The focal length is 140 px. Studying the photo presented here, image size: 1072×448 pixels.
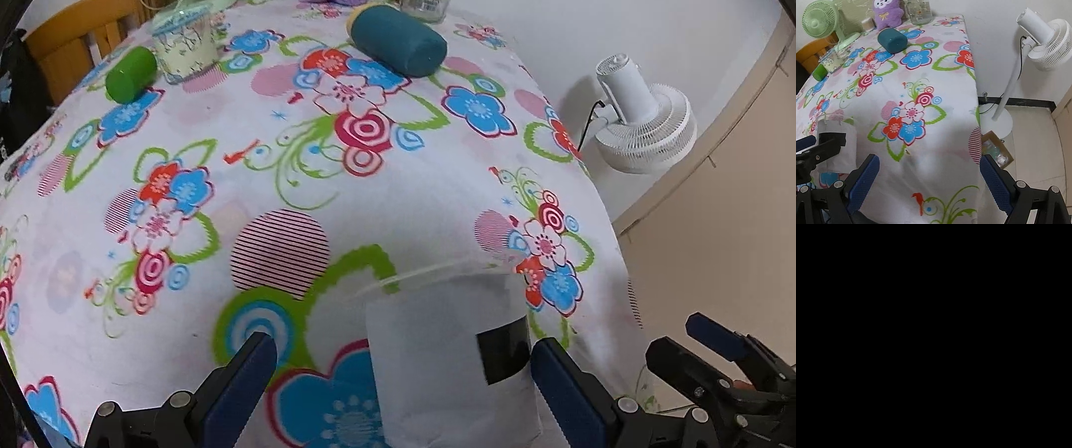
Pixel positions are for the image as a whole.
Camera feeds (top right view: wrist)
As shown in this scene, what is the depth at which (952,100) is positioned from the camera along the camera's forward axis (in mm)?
218

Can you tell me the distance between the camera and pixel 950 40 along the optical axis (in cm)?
34.0

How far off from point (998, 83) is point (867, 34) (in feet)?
2.782

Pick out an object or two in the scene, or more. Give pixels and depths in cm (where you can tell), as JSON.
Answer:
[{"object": "cup", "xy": [892, 41], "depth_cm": 30.7}, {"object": "white floor fan", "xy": [1045, 41]}]

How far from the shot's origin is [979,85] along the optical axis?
87.8cm

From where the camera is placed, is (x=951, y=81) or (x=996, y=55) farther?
(x=996, y=55)

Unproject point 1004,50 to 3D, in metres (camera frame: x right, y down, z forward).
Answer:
(0.397, -0.347, 0.635)

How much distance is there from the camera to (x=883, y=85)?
267 mm

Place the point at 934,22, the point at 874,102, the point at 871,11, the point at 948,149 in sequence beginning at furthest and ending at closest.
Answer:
the point at 871,11
the point at 934,22
the point at 874,102
the point at 948,149

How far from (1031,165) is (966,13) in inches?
40.67

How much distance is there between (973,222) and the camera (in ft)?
0.374

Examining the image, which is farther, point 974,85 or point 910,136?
point 974,85

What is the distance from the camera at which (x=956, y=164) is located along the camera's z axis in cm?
16.0

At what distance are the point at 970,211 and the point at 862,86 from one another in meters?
0.313

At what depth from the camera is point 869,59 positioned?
1.164 feet

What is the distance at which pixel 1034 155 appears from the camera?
770mm

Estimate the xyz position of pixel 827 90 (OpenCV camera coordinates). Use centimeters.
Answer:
(-32.2, -7.2, 31.6)

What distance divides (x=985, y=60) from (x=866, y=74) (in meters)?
0.655
